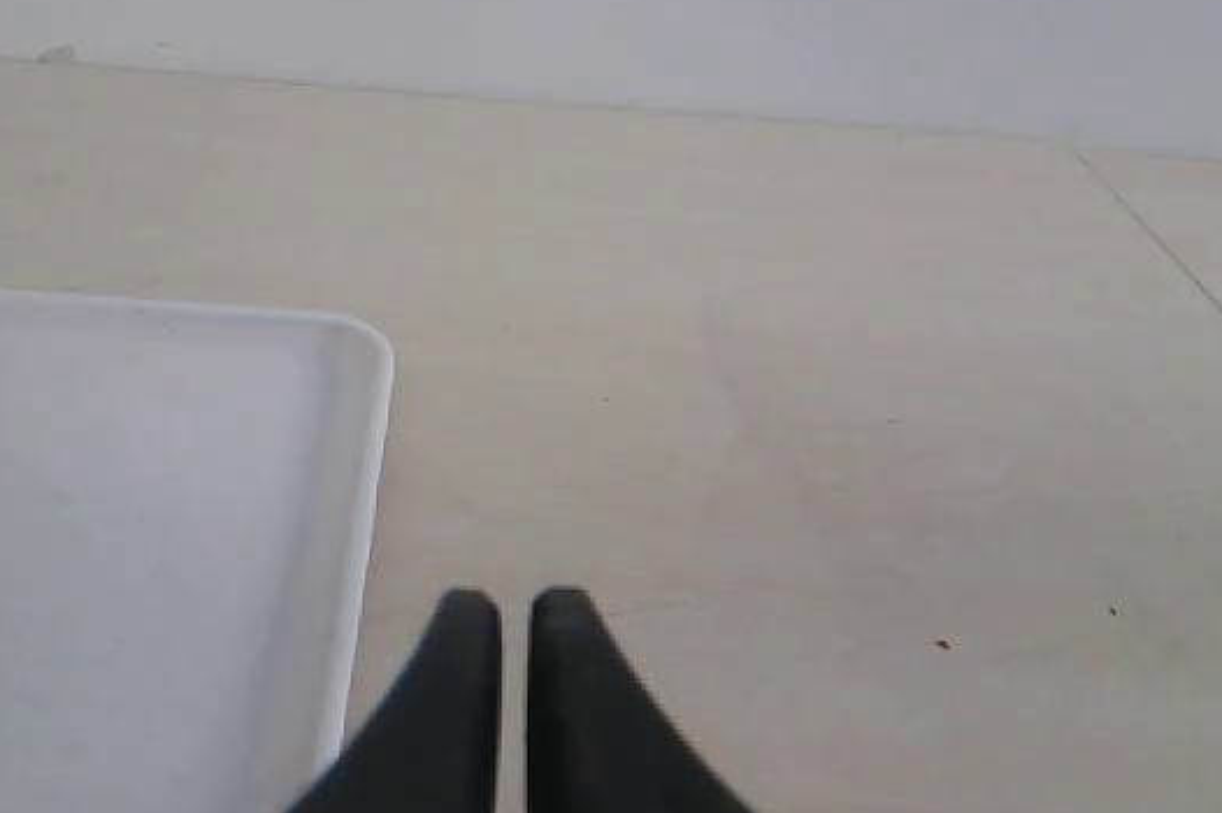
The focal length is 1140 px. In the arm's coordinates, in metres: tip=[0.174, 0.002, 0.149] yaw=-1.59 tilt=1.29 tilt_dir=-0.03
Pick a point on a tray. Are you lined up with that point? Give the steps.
Tray: at (82, 516)
Going straight down, the gripper lands: below the image
Error right in the image ≈ -0.124 m
Error up in the image ≈ 0.177 m
Image right, in the arm's axes = (cos(yaw), sin(yaw)) = (cos(-1.59), sin(-1.59)) = (-0.019, -1.000)
Image up, in the arm's axes = (-sin(yaw), cos(yaw)) = (1.000, -0.019)
Move = error right × image right + error up × image up = -0.124 × (-0.019, -1.000) + 0.177 × (1.000, -0.019) = (0.179, 0.121) m
Target = tip + move = (0.174, 0.002) + (0.179, 0.121) = (0.353, 0.123) m
Distance to move = √(0.179² + 0.121²) = 0.216 m
Lined up (within 0.02 m)? 0.216 ≥ 0.02, so no
